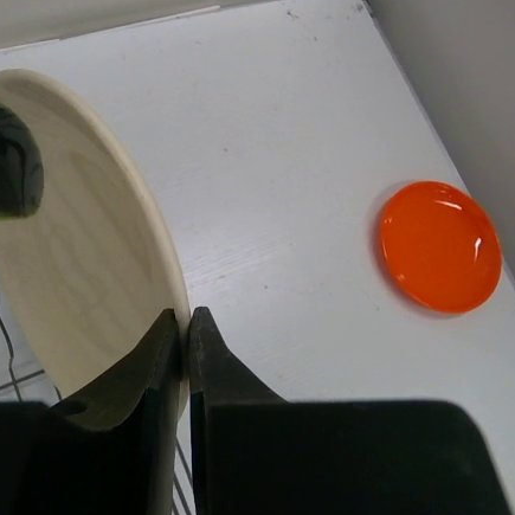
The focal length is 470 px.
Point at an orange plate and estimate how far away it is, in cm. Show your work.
Location: (439, 242)
Edge pixels: (401, 191), (480, 303)
Size in pixels = sqrt((480 - 401)**2 + (303 - 191)**2) = 137 px
Physical size ~ 14.9 cm
Distance from the camera = focal length * physical size / size in pixels = 470 * 14.9 / 137 = 51.1 cm
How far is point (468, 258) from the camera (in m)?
0.52
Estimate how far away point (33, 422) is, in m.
0.03
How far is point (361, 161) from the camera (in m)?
0.54
